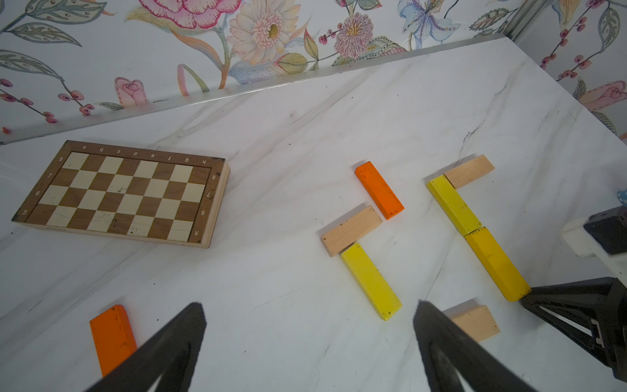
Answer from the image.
[request] For a two-finger grasp, how wide is the yellow plank at x=384, y=300?
[reply] 3.0 cm.
[request] Estimate the distance from the camera to the yellow plank at x=384, y=300.
[reply] 27.3 cm.
[request] Which has the larger distance to the camera, the chequered board or the orange block at x=114, y=339?
[reply] The chequered board.
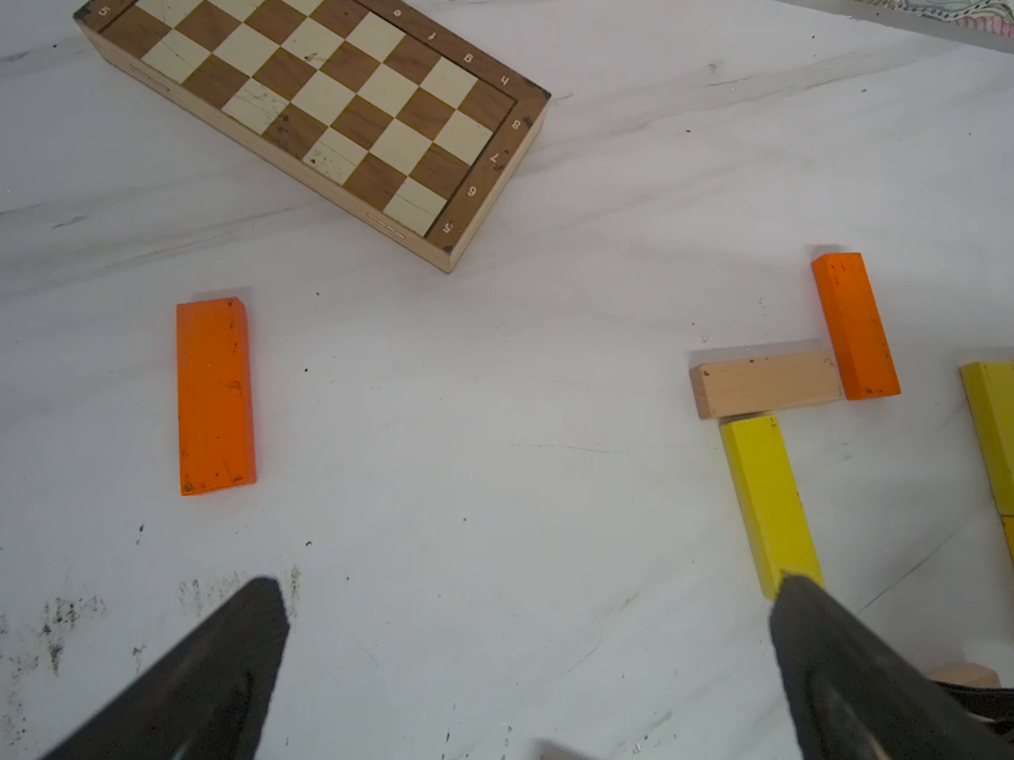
[request] Estimate the distance from the camera to the chequered board.
[reply] 29.5 cm.
[request] Which has the larger distance to the camera, the beige plank at x=779, y=382 or the orange block at x=215, y=404?
[reply] The beige plank.
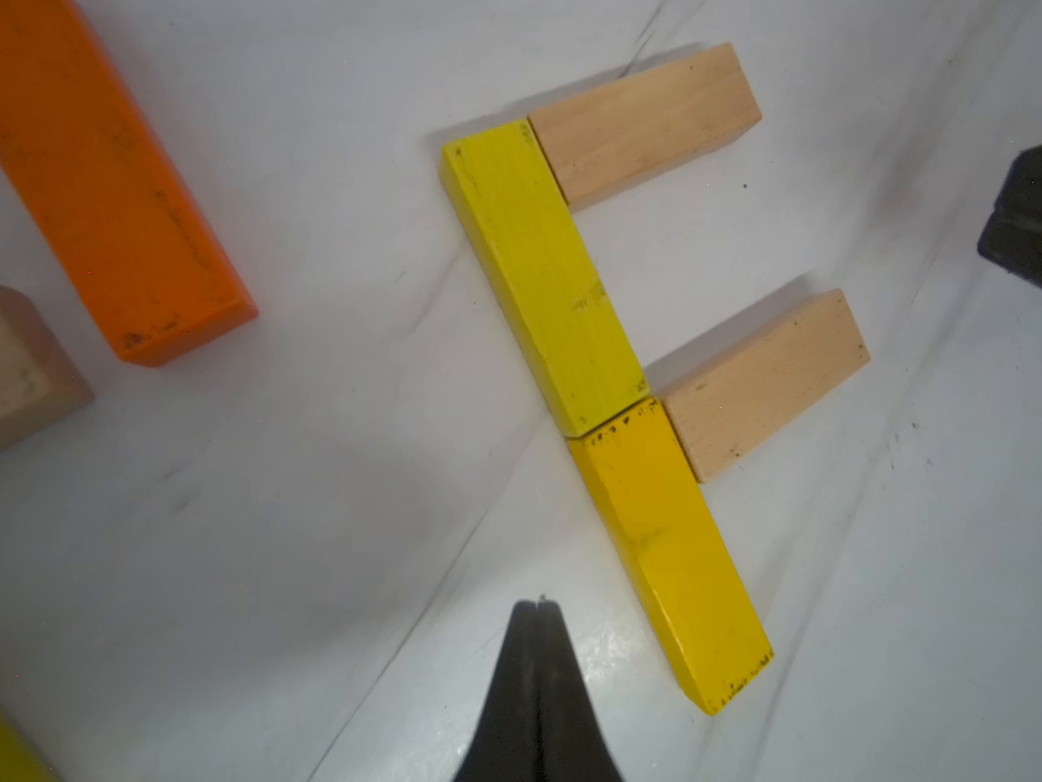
[request] Estimate the distance from the camera to the orange block.
[reply] 9.9 cm.
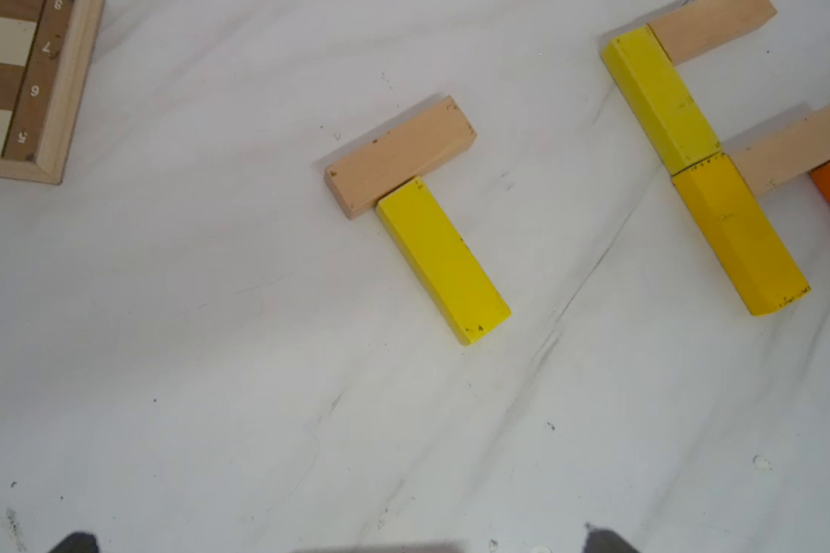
[request] Estimate the distance from the camera to the yellow plank at x=417, y=223.
[reply] 28.1 cm.
